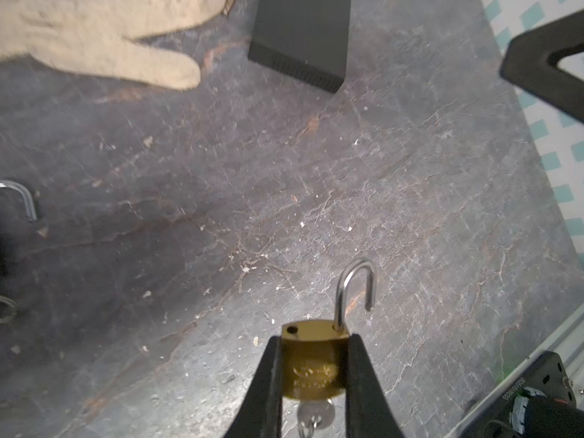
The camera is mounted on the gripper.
- What's the depth to the point at (282, 26)? Measure in inches.
= 9.4
- What's the depth to the point at (455, 421)? Measure in inches.
= 9.9
- What's the depth to the point at (208, 223)? Measure in inches.
= 8.4
- What's the depth to the point at (68, 399)? Measure in inches.
= 6.7
- What's the depth to the point at (502, 289)? Measure in inches.
= 12.1
- What's the depth to the point at (486, 390)? Measure in inches.
= 10.6
- Find the depth of the point at (331, 225). Measure in inches.
= 9.7
